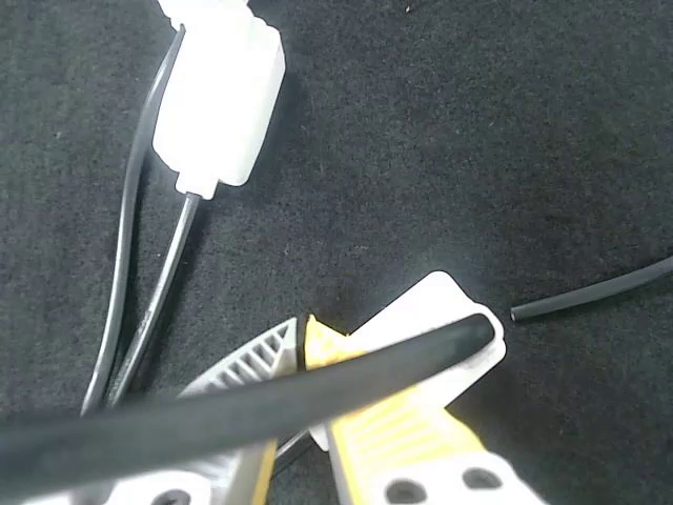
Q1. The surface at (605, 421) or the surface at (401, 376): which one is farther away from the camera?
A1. The surface at (605, 421).

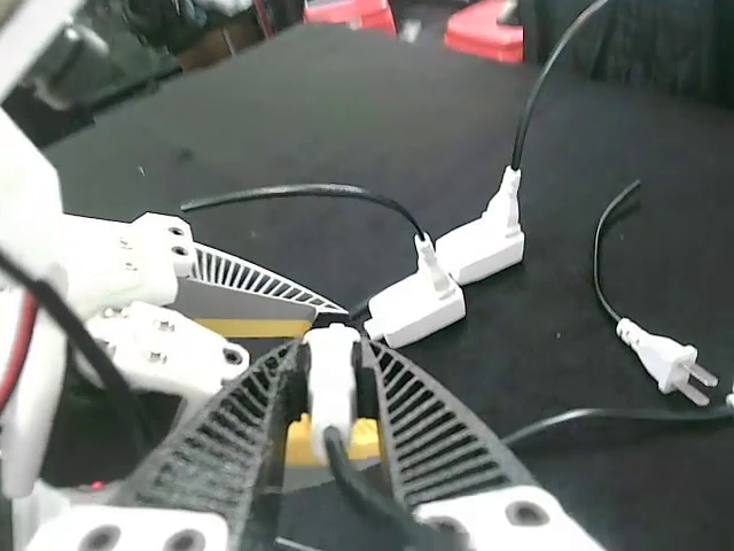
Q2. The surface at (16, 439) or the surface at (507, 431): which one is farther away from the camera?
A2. The surface at (507, 431).

